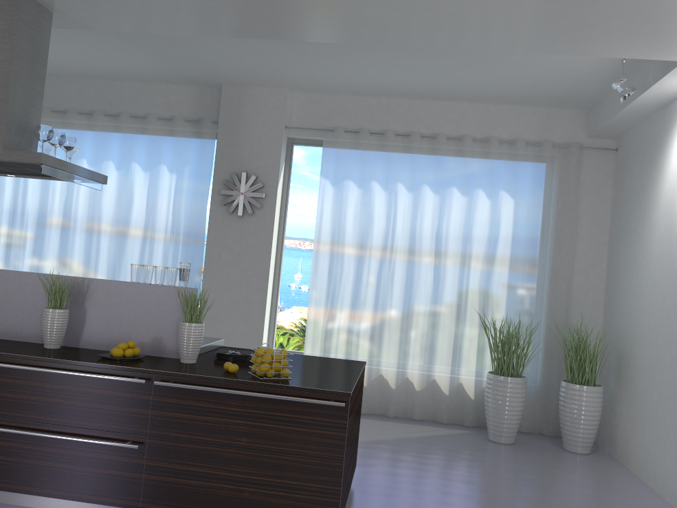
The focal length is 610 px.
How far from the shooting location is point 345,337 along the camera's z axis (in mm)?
6633

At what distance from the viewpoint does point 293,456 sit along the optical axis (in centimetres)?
326

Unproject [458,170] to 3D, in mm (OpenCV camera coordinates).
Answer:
(1313, -915, 6642)

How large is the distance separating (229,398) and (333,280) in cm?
349

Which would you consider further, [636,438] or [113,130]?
[113,130]

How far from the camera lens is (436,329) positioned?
661 centimetres

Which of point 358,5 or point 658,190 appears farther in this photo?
point 658,190

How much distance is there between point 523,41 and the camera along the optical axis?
4.21m

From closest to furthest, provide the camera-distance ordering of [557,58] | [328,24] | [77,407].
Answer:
1. [77,407]
2. [328,24]
3. [557,58]

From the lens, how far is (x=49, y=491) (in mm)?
3398

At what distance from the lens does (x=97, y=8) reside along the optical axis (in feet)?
14.2

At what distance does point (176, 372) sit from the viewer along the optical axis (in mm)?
3367

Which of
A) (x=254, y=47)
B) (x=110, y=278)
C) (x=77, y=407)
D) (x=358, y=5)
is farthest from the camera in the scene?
(x=110, y=278)

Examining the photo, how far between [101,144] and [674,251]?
19.7ft

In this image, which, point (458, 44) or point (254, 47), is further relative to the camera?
point (254, 47)

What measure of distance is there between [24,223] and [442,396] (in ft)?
17.0

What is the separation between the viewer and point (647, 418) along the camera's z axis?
509 cm

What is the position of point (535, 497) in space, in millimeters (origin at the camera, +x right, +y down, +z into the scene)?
(1427, 1765, 4425)

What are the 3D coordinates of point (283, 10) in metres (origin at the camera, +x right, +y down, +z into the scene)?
(-0.37, -1.63, 4.08)

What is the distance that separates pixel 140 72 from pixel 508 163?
417 cm

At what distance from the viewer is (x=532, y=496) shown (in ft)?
14.5

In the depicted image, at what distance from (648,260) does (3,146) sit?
521 cm

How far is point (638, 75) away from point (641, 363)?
2480mm
